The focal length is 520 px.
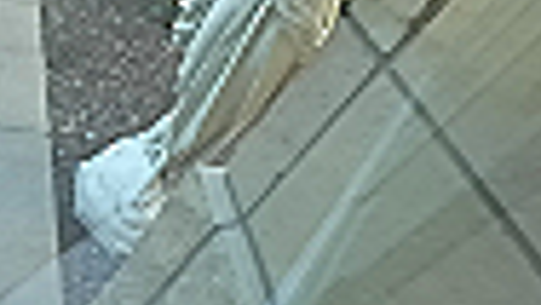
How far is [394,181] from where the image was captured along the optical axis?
0.817ft

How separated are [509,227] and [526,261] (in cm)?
1.3

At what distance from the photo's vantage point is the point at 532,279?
0.20m

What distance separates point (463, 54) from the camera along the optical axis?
0.23 m

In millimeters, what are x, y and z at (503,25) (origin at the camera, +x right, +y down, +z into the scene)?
(90, -50, 214)

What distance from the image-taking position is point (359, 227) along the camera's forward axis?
0.864 feet

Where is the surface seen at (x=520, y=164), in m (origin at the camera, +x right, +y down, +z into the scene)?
(0.091, 0.004, 0.207)

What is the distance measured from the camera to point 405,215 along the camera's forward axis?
0.25 metres

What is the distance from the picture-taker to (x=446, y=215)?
0.751 ft

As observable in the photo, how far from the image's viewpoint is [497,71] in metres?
0.21

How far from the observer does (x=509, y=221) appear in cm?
21.0

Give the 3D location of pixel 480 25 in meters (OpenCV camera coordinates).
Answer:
(0.084, -0.051, 0.219)

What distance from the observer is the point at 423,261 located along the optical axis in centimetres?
23.9
